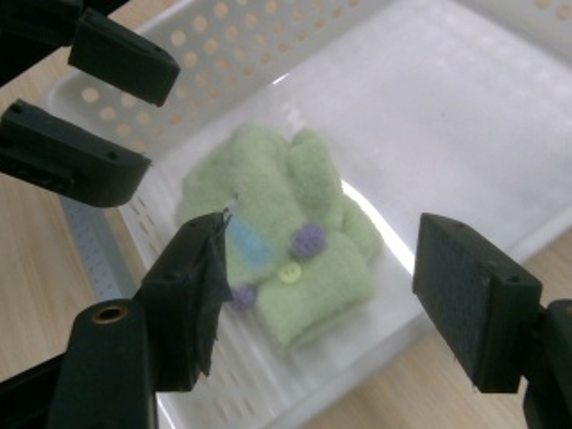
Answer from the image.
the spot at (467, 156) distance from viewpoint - 0.226 meters
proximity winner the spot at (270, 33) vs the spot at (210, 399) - the spot at (210, 399)
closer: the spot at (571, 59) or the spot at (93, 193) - the spot at (93, 193)
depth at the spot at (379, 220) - 0.223 meters
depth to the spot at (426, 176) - 0.228 meters
